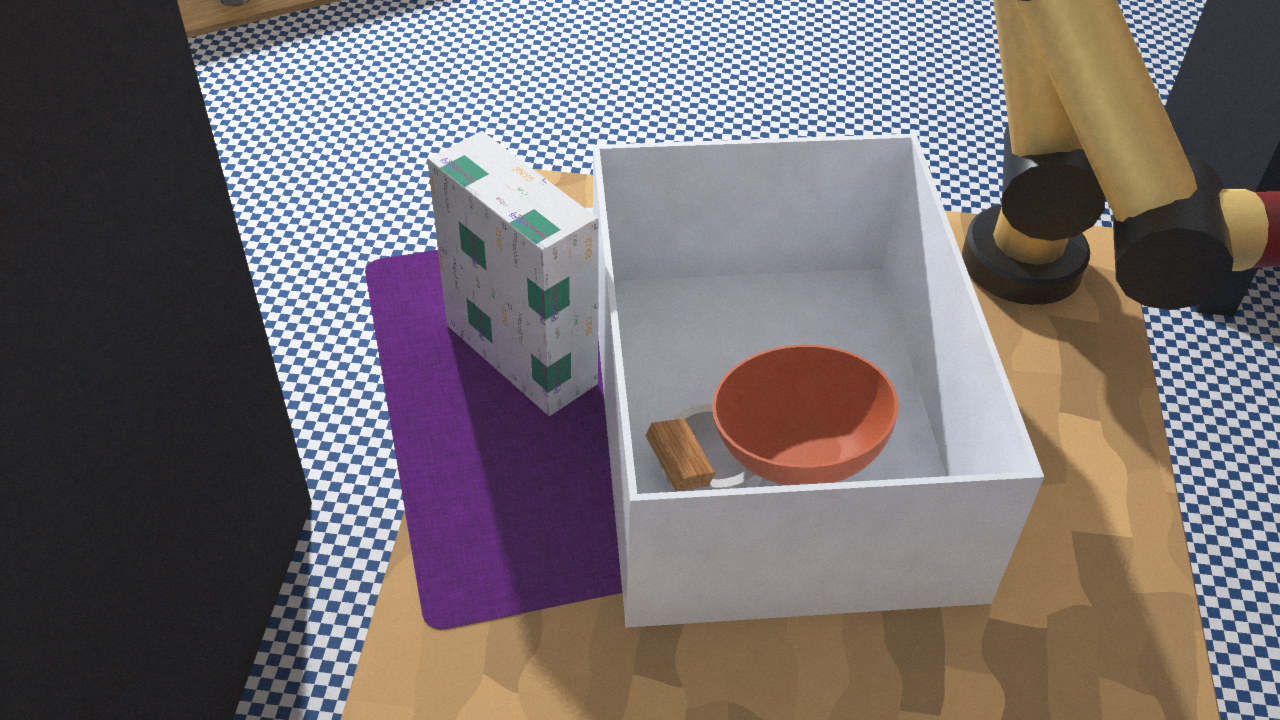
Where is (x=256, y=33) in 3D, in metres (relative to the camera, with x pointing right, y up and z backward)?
(-0.827, 0.704, -2.812)

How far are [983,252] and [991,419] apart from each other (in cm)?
32.1

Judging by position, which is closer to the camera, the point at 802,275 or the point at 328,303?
the point at 802,275

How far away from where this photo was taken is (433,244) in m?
2.38

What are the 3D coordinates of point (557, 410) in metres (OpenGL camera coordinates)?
(-0.075, -0.046, -1.192)

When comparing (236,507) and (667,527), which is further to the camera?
(236,507)

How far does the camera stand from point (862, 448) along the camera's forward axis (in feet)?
3.64

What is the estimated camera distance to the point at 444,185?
3.648ft

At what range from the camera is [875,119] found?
8.737ft

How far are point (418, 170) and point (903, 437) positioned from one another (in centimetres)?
155.6

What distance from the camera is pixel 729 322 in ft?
4.17

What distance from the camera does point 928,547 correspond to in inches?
39.22

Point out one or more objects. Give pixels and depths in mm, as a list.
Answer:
- block [680,454]: 1096 mm
- bowl [805,413]: 1156 mm

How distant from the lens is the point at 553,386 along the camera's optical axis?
1164 millimetres

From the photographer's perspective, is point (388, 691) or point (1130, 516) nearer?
point (388, 691)

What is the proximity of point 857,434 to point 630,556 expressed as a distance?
10.34 inches

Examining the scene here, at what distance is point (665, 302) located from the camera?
128.8 cm

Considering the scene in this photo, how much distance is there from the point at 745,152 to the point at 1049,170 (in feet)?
0.91
